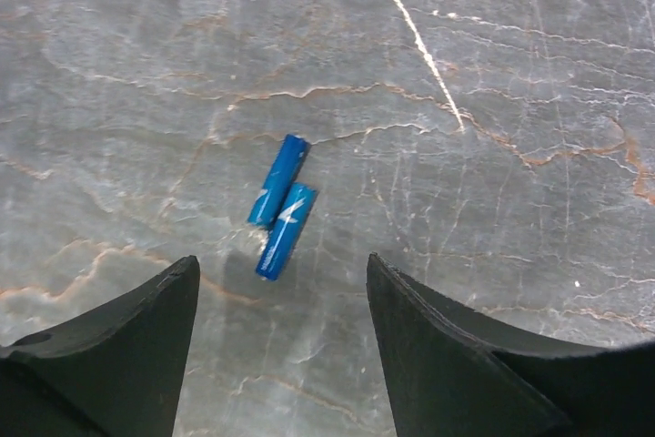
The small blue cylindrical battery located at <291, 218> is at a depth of 16.5 cm.
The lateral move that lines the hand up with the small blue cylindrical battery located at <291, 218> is 0.4 cm to the right.
